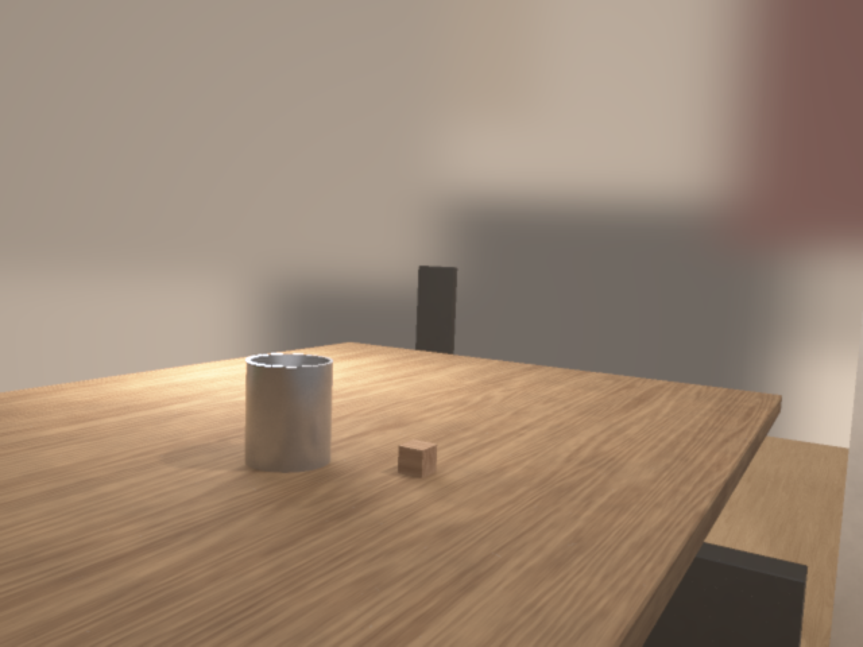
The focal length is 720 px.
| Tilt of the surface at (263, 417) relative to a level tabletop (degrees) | 90 |
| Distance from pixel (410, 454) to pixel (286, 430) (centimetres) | 11.8 |
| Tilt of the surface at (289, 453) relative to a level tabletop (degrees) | 90 |
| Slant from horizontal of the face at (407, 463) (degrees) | 90 |
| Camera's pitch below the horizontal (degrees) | 6 |
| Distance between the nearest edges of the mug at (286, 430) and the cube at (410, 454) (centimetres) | 7.2 |
